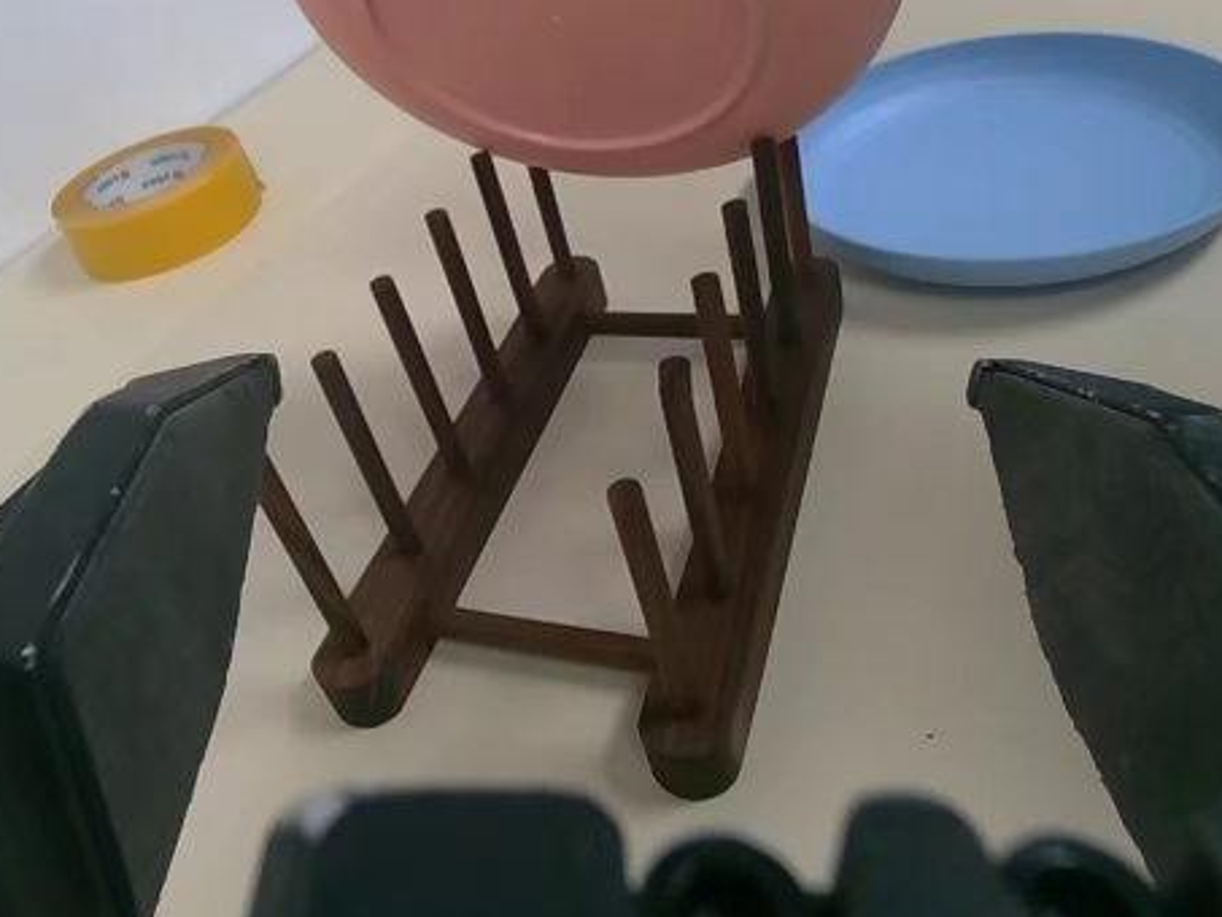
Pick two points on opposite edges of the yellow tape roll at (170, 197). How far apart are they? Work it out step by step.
Real span: about 10.2 cm
Edge pixels: (72, 247), (246, 160)
Span in pixels = sqrt((246 - 72)^2 + (247 - 160)^2) = 195 px
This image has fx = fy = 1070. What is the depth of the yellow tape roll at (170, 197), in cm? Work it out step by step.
Depth = focal length * real span / span in pixels = 1070 * 10.2 / 195 = 56.0 cm
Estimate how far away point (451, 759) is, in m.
0.28
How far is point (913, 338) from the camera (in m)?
0.37
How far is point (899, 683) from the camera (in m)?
0.27
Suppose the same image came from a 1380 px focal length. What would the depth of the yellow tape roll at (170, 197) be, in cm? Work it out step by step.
Depth = focal length * real span / span in pixels = 1380 * 10.2 / 195 = 72.2 cm
